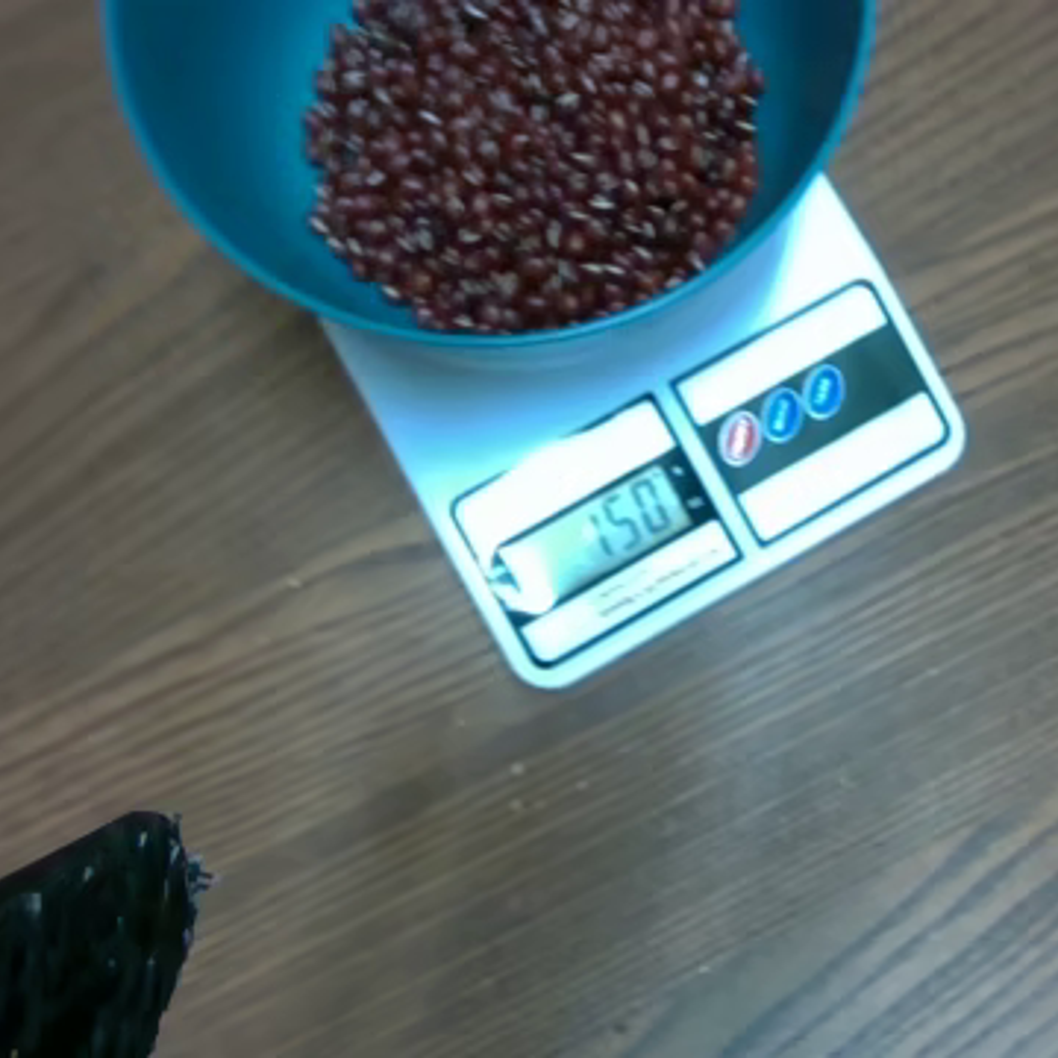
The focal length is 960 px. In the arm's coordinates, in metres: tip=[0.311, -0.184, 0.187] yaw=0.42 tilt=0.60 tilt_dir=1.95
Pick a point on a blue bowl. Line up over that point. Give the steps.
Blue bowl: pixel (218, 60)
Spot straight below the gripper: (632, 738)
Offset right in the image ≈ -0.104 m
Offset up in the image ≈ 0.168 m
Image right, in the arm's axes = (cos(yaw), sin(yaw)) = (cos(0.42), sin(0.42)) = (0.913, 0.408)
Image up, in the arm's axes = (-sin(yaw), cos(yaw)) = (-0.408, 0.913)
Move = offset right * image right + offset up * image up = -0.104 * (0.913, 0.408) + 0.168 * (-0.408, 0.913) = (-0.163, 0.111) m
Goal = tip + move = (0.311, -0.184) + (-0.163, 0.111) = (0.148, -0.073) m
Length of the move = sqrt((-0.163)^2 + 0.111^2) = 0.197 m
Lined up to begin with (within 0.02 m)? 0.197 >= 0.02, so no
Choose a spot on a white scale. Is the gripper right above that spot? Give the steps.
White scale: pixel (642, 465)
Spot straight below the gripper: (632, 738)
Offset right in the image ≈ 0.001 m
Offset up in the image ≈ 0.079 m
Image right, in the arm's axes = (cos(yaw), sin(yaw)) = (cos(0.42), sin(0.42)) = (0.913, 0.408)
Image up, in the arm's axes = (-sin(yaw), cos(yaw)) = (-0.408, 0.913)
Move = offset right * image right + offset up * image up = 0.001 * (0.913, 0.408) + 0.079 * (-0.408, 0.913) = (-0.031, 0.073) m
Goal = tip + move = (0.311, -0.184) + (-0.031, 0.073) = (0.280, -0.111) m
Length of the move = sqrt((-0.031)^2 + 0.073^2) = 0.079 m
Lined up (within 0.02 m)? 0.079 >= 0.02, so no
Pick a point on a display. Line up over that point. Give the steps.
Display: pixel (609, 530)
Spot straight below the gripper: (632, 738)
Offset right in the image ≈ -0.007 m
Offset up in the image ≈ 0.060 m
Image right, in the arm's axes = (cos(yaw), sin(yaw)) = (cos(0.42), sin(0.42)) = (0.913, 0.408)
Image up, in the arm's axes = (-sin(yaw), cos(yaw)) = (-0.408, 0.913)
Move = offset right * image right + offset up * image up = -0.007 * (0.913, 0.408) + 0.060 * (-0.408, 0.913) = (-0.031, 0.052) m
Goal = tip + move = (0.311, -0.184) + (-0.031, 0.052) = (0.280, -0.132) m
Length of the move = sqrt((-0.031)^2 + 0.052^2) = 0.061 m
Lined up to begin with (within 0.02 m)? 0.061 >= 0.02, so no
